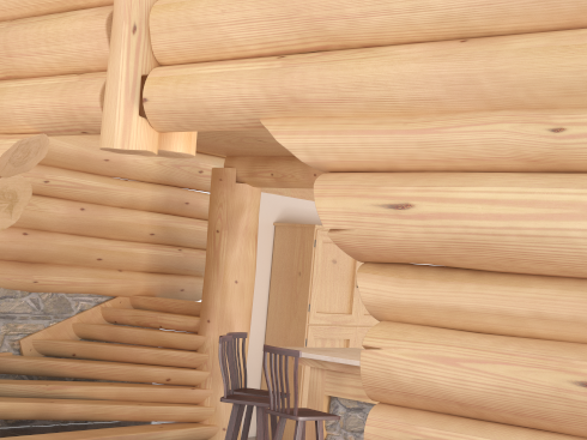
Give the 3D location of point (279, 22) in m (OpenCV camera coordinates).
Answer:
(-0.09, -1.20, 6.54)

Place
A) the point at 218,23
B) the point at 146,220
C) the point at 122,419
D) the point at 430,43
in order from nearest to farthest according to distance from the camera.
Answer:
the point at 430,43 < the point at 218,23 < the point at 122,419 < the point at 146,220

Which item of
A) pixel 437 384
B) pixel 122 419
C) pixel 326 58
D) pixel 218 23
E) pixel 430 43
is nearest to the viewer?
pixel 437 384

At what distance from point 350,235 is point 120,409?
5.04 metres

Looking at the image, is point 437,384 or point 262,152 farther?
point 262,152

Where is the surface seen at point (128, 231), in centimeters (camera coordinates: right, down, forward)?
(-184, 14, 1184)

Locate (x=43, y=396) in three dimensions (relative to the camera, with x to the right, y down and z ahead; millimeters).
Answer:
(-2431, 1712, 10192)

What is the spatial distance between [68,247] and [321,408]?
4.17m

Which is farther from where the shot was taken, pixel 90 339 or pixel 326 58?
pixel 90 339

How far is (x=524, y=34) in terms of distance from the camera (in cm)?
560

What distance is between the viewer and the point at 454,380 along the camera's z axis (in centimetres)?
545

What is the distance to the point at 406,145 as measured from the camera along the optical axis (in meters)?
5.87

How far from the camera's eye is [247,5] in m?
6.68

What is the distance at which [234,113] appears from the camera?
6.76 metres

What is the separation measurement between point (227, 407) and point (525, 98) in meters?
6.49

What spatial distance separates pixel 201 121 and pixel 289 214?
17.0ft

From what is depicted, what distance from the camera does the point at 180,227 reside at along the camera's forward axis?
40.7ft

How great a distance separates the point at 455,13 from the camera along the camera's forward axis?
5.76 metres

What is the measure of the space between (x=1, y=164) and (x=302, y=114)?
3.05 m

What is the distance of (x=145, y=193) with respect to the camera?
11989 mm

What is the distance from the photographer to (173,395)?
10.9m

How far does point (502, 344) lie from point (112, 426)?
710cm

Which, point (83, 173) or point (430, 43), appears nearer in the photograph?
point (430, 43)
